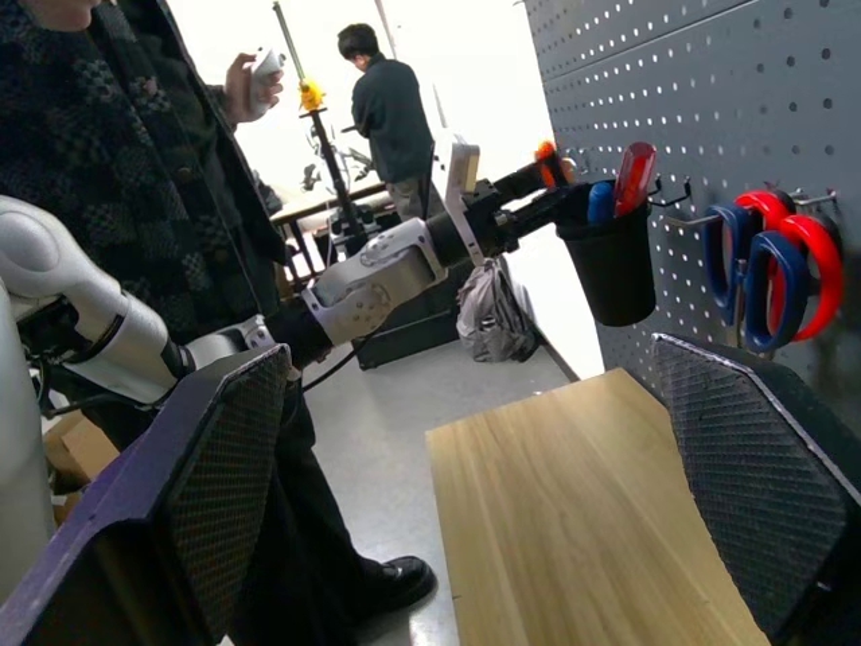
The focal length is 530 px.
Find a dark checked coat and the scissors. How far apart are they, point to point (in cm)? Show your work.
Dark checked coat: at (97, 151), depth ~ 60.1 cm
Scissors: at (763, 283), depth ~ 31.4 cm
Offset in the image plane ~ 60.2 cm
Depth offset = 60.1 - 31.4 = 28.7 cm
Distance = sqrt(offset in the image plane**2 + depth offset**2) = sqrt(60.2**2 + 28.7**2) = 66.7 cm
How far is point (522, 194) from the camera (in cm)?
44.0
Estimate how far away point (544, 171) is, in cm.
43.3
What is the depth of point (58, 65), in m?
0.58
